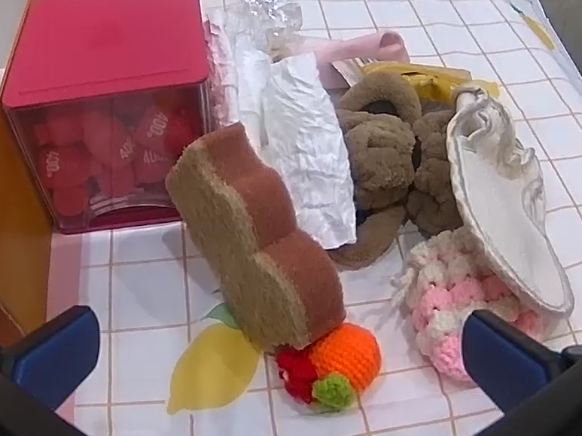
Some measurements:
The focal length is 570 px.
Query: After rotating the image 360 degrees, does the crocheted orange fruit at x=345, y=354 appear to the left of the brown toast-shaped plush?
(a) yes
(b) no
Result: b
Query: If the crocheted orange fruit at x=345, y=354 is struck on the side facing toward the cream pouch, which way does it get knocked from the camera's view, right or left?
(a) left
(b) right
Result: a
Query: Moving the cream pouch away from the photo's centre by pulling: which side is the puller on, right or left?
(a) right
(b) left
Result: a
